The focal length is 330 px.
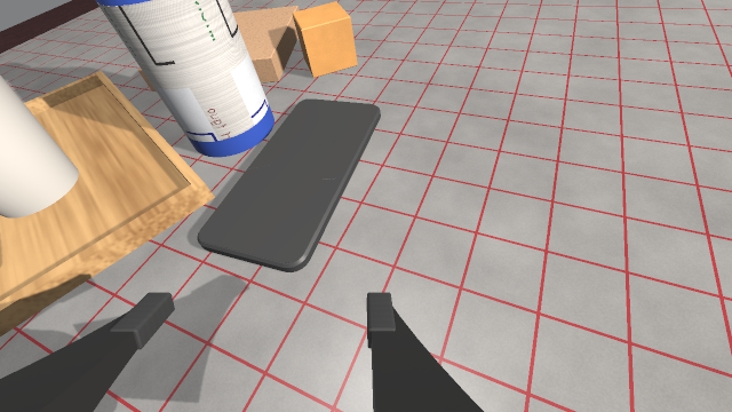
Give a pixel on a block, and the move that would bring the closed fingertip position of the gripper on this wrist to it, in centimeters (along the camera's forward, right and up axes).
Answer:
(326, 38), offset (17.7, -0.2, 17.9)

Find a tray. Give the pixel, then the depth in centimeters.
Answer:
(95,198), 23.3 centimeters

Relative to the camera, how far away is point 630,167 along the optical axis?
0.20 meters

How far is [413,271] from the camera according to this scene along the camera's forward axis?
0.556 feet

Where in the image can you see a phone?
[292, 185]

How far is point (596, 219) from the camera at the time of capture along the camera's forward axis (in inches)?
6.93

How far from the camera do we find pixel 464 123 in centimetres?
24.1

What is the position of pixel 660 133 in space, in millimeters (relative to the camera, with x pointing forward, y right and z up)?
(210, 188, 46)

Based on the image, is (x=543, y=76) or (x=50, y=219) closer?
(x=50, y=219)

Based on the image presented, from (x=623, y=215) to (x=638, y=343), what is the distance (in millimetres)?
70

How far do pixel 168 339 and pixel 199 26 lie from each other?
0.558 ft

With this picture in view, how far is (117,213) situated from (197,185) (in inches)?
2.41

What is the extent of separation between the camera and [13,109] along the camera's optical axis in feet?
0.67

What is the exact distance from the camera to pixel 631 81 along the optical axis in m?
0.25

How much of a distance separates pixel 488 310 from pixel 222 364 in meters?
0.12

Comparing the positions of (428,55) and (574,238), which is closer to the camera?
(574,238)

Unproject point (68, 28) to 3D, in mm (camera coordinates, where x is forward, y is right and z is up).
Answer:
(501, -453, 270)

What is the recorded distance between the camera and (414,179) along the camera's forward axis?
0.692ft

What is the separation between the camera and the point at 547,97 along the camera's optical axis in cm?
24.8

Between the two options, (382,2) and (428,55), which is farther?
(382,2)

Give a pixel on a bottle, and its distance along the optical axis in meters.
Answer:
[197, 69], 0.200 meters
